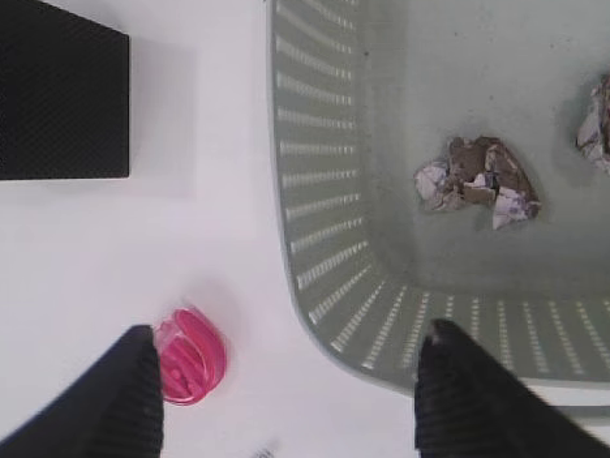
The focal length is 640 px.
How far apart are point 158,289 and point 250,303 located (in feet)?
0.165

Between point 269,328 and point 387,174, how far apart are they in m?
0.094

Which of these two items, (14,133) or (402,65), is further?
(402,65)

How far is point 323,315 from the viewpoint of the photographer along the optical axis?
0.220 metres

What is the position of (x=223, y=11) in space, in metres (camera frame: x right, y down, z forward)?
(-0.039, -0.105, 0.305)

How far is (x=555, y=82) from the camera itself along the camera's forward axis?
0.878 ft

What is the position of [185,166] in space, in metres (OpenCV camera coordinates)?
(-0.059, -0.031, 0.316)

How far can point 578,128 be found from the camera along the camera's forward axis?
0.266 m

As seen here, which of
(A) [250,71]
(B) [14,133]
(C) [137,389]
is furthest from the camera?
(A) [250,71]

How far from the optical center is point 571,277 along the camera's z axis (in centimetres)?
27.0

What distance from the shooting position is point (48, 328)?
34.5cm

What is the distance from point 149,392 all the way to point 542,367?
0.145 metres

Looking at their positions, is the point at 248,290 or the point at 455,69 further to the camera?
the point at 248,290

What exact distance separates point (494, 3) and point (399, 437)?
19.6 cm

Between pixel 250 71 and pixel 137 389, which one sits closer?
pixel 137 389

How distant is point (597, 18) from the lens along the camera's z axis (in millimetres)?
261

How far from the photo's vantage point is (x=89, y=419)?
85mm

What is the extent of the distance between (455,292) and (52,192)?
0.213m

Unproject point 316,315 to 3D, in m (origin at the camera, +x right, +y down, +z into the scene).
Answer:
(0.004, 0.029, 0.215)

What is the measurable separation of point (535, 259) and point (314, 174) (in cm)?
10.5

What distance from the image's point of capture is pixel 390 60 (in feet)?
0.933

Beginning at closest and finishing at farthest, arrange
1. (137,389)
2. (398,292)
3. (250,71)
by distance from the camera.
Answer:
(137,389)
(398,292)
(250,71)

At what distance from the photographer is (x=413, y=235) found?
0.287 metres
